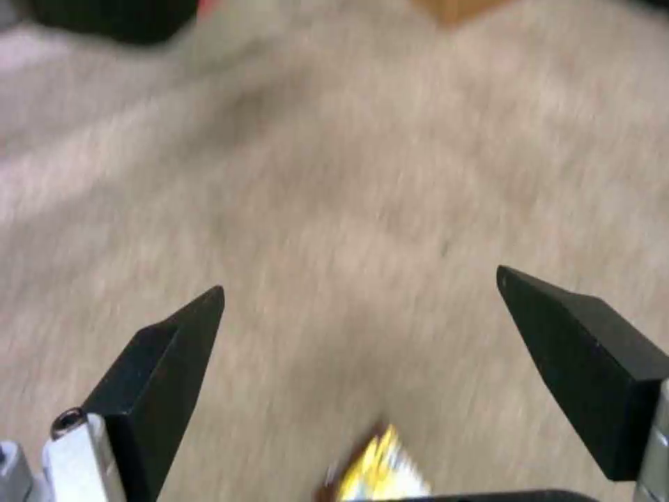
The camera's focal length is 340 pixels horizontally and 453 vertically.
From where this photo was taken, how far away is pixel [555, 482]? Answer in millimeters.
249 millimeters
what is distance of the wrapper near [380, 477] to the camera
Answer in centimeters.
24.3 centimeters
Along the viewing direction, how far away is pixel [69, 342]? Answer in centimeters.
30.8 centimeters
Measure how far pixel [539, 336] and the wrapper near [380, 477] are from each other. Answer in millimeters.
175 millimeters
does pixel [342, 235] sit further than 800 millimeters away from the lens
no
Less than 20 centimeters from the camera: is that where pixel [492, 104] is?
no
